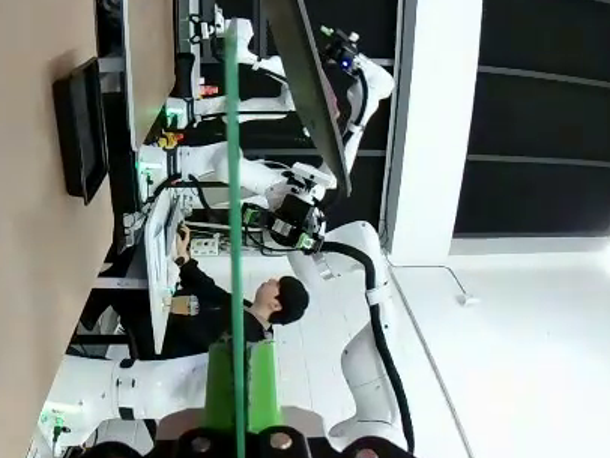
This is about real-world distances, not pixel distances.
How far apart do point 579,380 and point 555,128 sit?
2547 millimetres

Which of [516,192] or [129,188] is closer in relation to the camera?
[129,188]

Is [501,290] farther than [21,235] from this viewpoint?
Yes

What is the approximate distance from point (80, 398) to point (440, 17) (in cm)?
424.4

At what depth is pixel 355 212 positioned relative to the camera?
211.97 inches

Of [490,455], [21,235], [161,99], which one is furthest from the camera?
[490,455]

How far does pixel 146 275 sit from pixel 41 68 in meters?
1.525

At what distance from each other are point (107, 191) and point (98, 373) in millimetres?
335

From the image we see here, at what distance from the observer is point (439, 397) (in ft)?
12.140

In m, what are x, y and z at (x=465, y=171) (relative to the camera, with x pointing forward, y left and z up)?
(5.244, -1.596, 0.560)

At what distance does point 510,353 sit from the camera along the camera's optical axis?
13.515 feet

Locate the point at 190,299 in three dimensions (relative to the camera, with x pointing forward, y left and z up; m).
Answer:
(2.539, 0.544, -0.338)

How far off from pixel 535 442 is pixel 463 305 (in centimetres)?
162.5

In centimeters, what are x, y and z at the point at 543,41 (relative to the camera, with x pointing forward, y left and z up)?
(462.4, -228.7, 175.0)

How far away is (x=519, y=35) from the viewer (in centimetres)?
458.3

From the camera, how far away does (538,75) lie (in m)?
4.793

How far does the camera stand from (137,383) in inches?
36.42

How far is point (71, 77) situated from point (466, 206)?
5.185m

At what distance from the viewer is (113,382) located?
3.019ft

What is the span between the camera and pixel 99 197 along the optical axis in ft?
2.866

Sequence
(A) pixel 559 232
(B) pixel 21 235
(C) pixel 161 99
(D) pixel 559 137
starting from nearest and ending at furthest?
(B) pixel 21 235 < (C) pixel 161 99 < (D) pixel 559 137 < (A) pixel 559 232

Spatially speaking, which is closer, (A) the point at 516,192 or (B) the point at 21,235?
(B) the point at 21,235

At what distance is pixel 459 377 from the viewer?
388.1 cm
